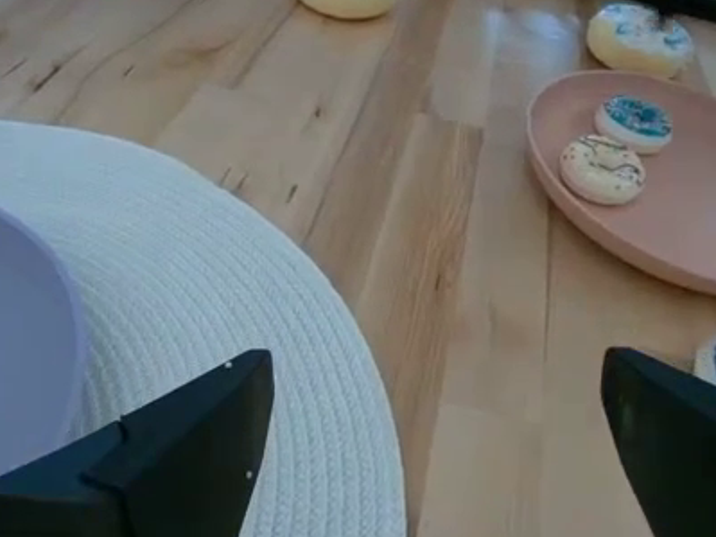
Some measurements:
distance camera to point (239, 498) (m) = 0.091
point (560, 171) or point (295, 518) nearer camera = point (295, 518)
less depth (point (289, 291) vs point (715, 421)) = point (715, 421)
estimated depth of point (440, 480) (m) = 0.208
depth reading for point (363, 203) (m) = 0.303
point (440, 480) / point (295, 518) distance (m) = 0.054
